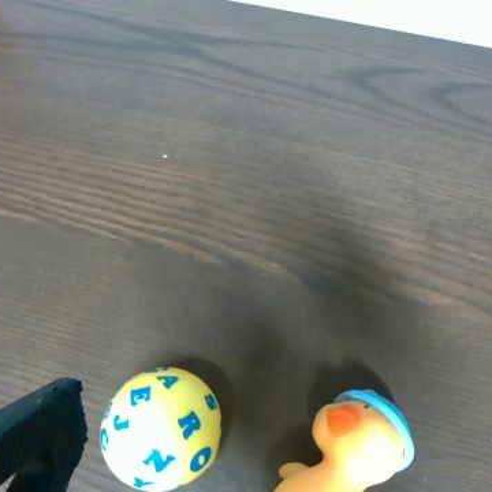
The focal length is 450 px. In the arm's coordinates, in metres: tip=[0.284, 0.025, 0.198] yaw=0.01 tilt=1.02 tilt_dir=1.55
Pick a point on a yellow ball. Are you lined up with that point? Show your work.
Yellow ball: pixel (160, 421)
Where the gripper would land if it went straight down: (265, 483)
Gap right in the picture ≈ -0.056 m
Gap up in the picture ≈ 0.023 m
Picture right, in the arm's axes = (cos(yaw), sin(yaw)) = (cos(0.01), sin(0.01)) = (1.000, 0.010)
Picture up, in the arm's axes = (-sin(yaw), cos(yaw)) = (-0.010, 1.000)
Move = gap right × picture right + gap up × picture up = -0.056 × (1.000, 0.010) + 0.023 × (-0.010, 1.000) = (-0.056, 0.022) m
Target = tip + move = (0.284, 0.025) + (-0.056, 0.022) = (0.228, 0.047) m
Distance to move = √((-0.056)² + 0.022²) = 0.060 m
Lined up (within 0.02 m)? 0.060 ≥ 0.02, so no
